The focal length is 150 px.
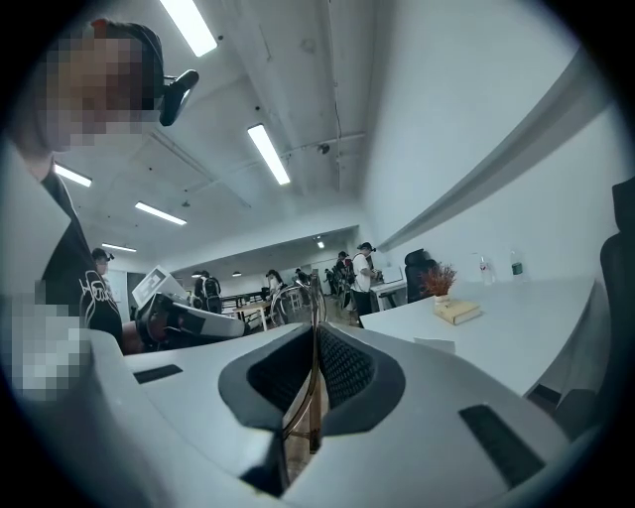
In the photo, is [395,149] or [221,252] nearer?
[395,149]

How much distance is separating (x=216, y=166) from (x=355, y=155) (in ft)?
8.521

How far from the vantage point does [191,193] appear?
9.276 ft

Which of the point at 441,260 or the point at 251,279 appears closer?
the point at 441,260

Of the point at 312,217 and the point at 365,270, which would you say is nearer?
the point at 365,270

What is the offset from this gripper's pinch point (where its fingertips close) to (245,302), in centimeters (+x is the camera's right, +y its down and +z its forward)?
(-185.4, 127.3, 347.4)

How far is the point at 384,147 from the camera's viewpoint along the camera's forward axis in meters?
1.566

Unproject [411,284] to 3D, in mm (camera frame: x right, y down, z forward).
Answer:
(1178, 415, 1682)

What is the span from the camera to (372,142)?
71.56 inches

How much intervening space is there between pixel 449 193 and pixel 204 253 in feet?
16.609

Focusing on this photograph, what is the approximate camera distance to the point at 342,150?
2.301 metres

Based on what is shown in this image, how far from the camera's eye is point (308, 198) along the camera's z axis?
11.649 ft

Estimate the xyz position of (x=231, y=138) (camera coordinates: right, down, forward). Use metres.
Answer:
(-1.355, -1.790, 1.858)

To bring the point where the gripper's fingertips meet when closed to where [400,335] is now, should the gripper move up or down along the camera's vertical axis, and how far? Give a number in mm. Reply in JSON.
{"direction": "down", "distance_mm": 340}

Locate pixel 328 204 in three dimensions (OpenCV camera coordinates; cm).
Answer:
(27.8, -110.3, 347.7)

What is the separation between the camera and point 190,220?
12.128ft

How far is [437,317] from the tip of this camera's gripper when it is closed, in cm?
86.1

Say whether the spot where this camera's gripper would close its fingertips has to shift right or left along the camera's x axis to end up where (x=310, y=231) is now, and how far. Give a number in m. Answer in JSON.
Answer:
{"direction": "left", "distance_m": 0.159}

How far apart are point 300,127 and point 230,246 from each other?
10.382 ft

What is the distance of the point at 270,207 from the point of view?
142.74 inches

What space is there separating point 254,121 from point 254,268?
162.36 inches

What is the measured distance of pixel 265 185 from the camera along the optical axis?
311.1 centimetres

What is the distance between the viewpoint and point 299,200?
3569mm

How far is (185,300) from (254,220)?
380.4cm

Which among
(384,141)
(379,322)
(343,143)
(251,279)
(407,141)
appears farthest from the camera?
(251,279)

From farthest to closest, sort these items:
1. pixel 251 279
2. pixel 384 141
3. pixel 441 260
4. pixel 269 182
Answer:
pixel 251 279
pixel 269 182
pixel 384 141
pixel 441 260

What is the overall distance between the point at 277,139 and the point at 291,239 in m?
2.084
